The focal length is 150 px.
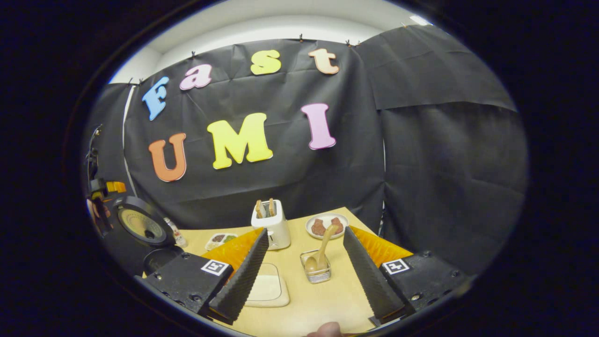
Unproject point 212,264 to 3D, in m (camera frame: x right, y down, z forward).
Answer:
(-0.056, 0.066, 0.063)

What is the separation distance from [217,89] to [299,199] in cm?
95.7

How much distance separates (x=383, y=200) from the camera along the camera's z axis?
1005mm

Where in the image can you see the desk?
[327, 304]

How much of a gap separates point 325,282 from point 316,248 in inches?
7.45

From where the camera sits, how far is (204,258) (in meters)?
0.067

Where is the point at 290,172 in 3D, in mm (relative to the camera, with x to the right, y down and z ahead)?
(-64, 1, 860)

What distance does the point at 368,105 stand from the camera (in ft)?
2.818

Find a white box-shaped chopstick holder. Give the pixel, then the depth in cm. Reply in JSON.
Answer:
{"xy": [275, 225], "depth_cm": 51.4}

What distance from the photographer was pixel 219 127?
0.747 m

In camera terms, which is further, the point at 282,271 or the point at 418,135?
the point at 418,135

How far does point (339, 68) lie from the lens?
31.97 inches

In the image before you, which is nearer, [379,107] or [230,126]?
[230,126]

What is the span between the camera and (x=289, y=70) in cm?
77.3

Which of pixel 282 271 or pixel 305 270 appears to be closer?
pixel 305 270

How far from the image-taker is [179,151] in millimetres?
670

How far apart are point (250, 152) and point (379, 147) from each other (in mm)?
837

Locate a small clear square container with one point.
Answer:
(317, 274)

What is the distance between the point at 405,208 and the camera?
0.795 meters

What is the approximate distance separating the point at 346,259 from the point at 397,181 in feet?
2.303
